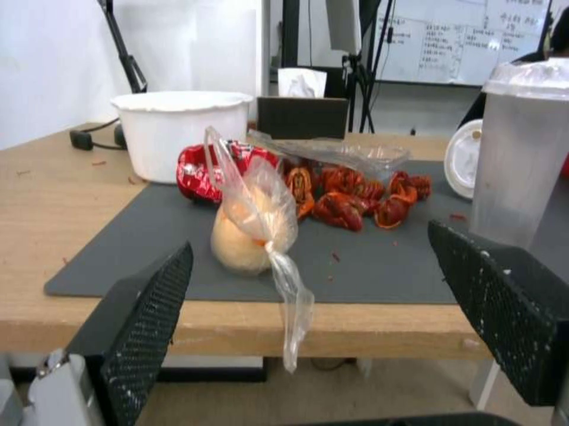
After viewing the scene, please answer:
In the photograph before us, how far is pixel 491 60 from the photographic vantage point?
8.042 feet

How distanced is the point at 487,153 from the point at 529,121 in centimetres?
4.2

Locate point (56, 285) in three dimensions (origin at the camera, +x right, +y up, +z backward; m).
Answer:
(-0.197, -0.044, -0.250)

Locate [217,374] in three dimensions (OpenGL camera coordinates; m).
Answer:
(-0.251, -0.451, -1.109)

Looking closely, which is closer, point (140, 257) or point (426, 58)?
point (140, 257)

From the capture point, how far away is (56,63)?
76.2 cm

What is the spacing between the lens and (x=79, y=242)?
31.3cm

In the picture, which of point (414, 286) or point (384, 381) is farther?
point (384, 381)

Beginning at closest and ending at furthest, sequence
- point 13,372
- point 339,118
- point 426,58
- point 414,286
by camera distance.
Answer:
point 414,286 < point 339,118 < point 13,372 < point 426,58

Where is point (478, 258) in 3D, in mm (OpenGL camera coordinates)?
(59, -9, -88)

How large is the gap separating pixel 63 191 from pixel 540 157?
579mm

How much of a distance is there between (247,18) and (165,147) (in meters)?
0.41

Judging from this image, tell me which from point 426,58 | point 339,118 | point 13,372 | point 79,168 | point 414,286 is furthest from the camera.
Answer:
point 426,58

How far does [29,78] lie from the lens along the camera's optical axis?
770 millimetres

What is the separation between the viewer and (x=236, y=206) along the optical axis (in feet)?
0.76

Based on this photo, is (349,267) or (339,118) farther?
(339,118)

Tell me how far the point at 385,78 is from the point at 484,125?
240.5cm

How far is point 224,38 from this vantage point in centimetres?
71.8

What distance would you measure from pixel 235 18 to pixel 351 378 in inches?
40.58

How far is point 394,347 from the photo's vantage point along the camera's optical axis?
0.23 metres

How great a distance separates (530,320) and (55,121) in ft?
3.40

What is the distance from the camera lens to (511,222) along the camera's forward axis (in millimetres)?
292

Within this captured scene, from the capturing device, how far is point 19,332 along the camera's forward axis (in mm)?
221
